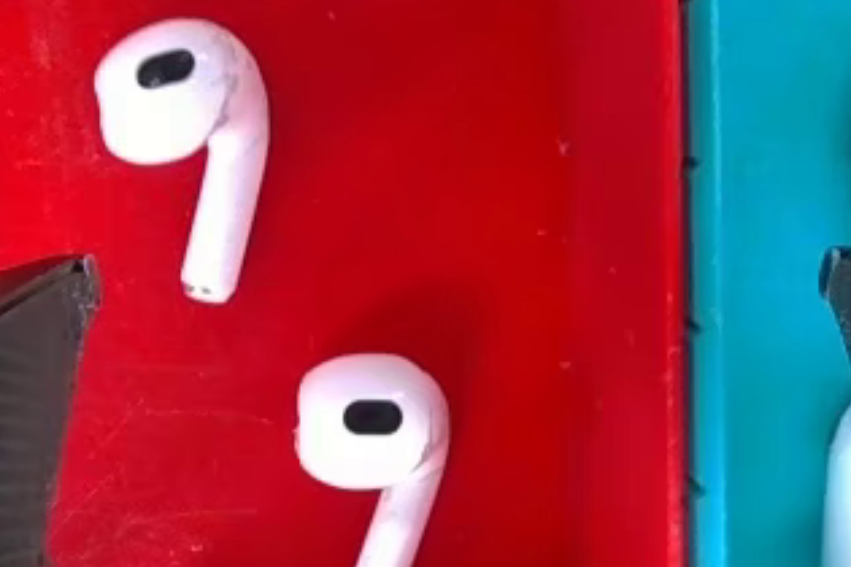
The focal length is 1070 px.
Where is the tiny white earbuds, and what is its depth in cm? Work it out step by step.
Position in the image: (193, 106)
Edge pixels: (139, 30), (250, 230)
Size in pixels = √((250 − 139)² + (230 − 30)²) = 229 px
Real size ≈ 3.2 cm
Distance from the camera = focal length × real size ÷ size in pixels = 1070 × 3.2 ÷ 229 = 15.0 cm
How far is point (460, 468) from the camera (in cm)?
16.9
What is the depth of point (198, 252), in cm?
15.2
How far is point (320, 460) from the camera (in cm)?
15.1
